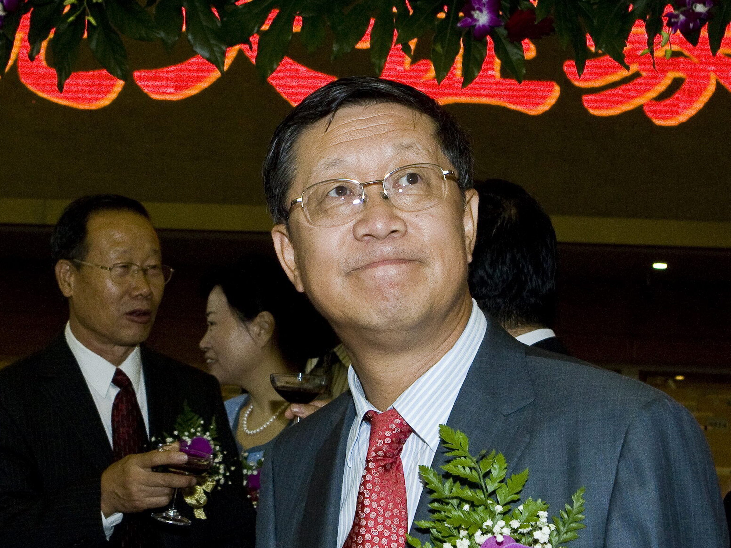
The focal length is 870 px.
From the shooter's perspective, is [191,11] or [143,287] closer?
[191,11]

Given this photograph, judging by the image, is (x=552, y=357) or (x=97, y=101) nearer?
(x=552, y=357)

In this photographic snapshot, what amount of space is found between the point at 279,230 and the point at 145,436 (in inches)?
48.1

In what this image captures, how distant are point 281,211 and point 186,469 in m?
0.87

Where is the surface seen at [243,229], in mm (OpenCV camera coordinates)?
(-1138, -415, 8176)

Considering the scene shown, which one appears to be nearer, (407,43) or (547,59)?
(407,43)

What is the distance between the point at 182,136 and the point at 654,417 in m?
7.37

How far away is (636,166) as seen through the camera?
26.5ft

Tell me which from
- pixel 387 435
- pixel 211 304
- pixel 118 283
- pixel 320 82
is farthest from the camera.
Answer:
pixel 320 82

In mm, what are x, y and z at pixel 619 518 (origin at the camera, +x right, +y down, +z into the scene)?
(331, 319, 1135)

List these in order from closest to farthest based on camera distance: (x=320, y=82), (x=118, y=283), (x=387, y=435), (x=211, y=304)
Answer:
(x=387, y=435) → (x=118, y=283) → (x=211, y=304) → (x=320, y=82)

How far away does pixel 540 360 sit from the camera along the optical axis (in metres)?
1.40

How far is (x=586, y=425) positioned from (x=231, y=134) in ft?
23.6

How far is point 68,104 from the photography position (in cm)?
793

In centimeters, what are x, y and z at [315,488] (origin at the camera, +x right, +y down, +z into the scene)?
(-9, 39, 159)

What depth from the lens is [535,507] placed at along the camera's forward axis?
37.4 inches

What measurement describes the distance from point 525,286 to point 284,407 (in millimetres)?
1476

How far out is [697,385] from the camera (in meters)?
9.67

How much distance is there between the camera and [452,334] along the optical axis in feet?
4.84

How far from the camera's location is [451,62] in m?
1.49

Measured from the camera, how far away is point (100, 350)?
9.02 ft

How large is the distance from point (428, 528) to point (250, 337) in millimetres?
2419

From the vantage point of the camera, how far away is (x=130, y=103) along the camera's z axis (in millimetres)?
8002
